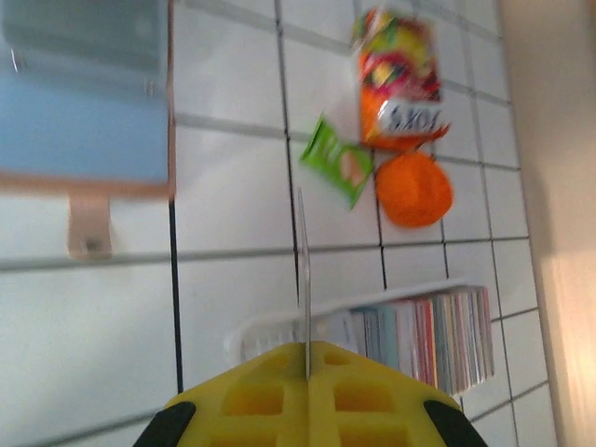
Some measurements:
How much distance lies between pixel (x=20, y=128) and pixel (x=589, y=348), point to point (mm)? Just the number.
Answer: 663
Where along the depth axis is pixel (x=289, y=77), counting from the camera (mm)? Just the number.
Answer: 326
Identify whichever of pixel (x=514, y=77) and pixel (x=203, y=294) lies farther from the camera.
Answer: pixel (x=514, y=77)
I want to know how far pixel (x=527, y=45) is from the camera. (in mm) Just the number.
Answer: 551
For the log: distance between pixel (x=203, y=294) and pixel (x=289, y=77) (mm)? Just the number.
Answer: 201
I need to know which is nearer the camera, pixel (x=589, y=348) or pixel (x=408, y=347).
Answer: pixel (x=408, y=347)
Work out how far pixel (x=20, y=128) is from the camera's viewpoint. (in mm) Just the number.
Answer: 207
